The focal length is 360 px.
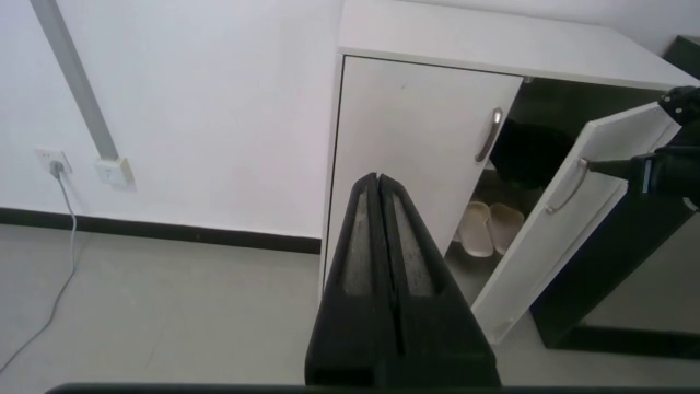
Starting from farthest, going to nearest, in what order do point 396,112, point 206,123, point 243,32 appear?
point 206,123 > point 243,32 > point 396,112

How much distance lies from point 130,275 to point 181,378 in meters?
0.442

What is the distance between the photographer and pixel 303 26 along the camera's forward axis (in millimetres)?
800

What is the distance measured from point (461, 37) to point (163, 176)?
94.1 cm

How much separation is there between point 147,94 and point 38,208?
700 mm

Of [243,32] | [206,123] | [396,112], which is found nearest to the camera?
[396,112]

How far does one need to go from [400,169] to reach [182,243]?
3.145ft

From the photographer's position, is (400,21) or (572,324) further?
(572,324)

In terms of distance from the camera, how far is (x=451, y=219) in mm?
755

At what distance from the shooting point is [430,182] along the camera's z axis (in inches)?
26.91

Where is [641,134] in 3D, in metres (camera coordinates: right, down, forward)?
(0.458, -0.104, 0.547)

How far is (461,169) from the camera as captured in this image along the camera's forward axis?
2.179 ft

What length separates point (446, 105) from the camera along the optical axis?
22.56 inches

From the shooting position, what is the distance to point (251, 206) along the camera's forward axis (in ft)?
3.887

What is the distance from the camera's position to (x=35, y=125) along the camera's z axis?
3.290 ft

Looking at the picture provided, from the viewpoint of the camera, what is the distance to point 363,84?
0.542 metres

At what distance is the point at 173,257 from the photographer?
4.070 feet

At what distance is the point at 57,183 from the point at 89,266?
290 millimetres

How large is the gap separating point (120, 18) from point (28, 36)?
24.2cm

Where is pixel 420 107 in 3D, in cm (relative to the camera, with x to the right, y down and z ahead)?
(11.7, -15.1, 57.4)

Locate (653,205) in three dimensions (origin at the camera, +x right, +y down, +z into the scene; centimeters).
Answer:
(69.7, 0.9, 80.0)

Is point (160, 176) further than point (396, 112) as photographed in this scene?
Yes

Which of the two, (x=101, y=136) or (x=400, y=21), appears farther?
(x=101, y=136)
